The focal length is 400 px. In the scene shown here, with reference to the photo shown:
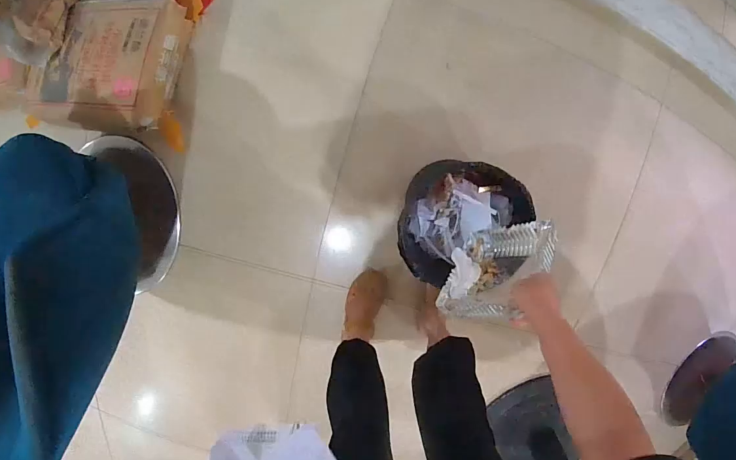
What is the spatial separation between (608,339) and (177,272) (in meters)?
1.37

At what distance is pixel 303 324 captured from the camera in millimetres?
1112

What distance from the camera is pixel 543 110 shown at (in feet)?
3.04

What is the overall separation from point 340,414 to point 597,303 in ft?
2.77

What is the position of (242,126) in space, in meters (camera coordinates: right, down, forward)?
(-0.321, -0.268, 0.972)

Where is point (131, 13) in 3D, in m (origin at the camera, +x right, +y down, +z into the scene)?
(-0.569, -0.530, 0.732)

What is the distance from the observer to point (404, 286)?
42.06 inches

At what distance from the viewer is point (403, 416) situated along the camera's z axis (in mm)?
762

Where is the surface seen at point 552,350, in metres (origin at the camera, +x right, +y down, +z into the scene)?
(0.215, 0.138, 0.420)

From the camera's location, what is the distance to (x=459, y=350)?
807 millimetres

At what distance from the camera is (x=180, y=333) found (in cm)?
117.2

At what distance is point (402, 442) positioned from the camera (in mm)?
716

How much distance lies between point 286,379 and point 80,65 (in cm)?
106.0

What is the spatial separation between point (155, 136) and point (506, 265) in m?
0.89

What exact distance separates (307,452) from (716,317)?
1.54m

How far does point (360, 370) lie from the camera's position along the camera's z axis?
0.84 metres

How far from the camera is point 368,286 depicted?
1.03 m

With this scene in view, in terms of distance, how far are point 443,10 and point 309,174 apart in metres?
0.53
